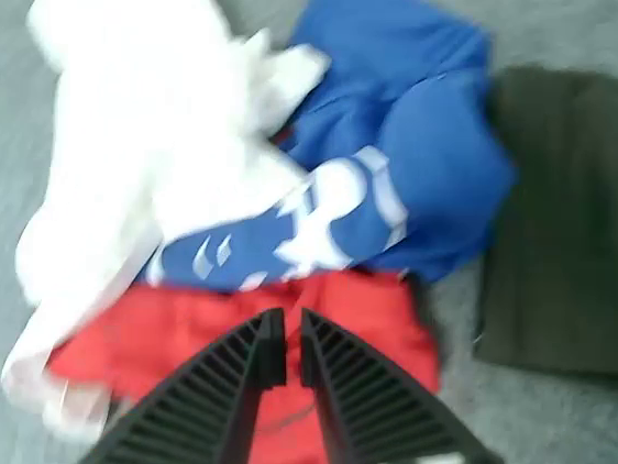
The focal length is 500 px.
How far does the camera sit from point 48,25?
29.0 cm

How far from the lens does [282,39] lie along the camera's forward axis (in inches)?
12.17

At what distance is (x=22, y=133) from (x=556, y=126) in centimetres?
32.6

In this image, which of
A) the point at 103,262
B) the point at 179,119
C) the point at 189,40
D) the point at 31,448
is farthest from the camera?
the point at 31,448

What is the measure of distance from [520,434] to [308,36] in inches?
9.78

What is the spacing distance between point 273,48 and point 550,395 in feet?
0.824

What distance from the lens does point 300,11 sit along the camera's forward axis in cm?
31.0

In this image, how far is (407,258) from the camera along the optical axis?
234 millimetres

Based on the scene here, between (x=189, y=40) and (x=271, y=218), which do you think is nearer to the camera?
(x=271, y=218)

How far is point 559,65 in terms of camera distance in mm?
279

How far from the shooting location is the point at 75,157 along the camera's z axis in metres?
0.247

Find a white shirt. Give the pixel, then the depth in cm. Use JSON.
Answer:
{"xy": [127, 161], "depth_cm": 23.7}

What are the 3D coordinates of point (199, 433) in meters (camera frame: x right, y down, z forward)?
(-0.019, 0.035, 0.086)

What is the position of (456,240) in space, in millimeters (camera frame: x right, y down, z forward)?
(66, 4, 221)

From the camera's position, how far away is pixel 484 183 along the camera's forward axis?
212 millimetres

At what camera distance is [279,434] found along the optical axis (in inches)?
9.74

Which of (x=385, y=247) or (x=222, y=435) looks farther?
(x=385, y=247)

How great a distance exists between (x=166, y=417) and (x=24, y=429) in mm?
272
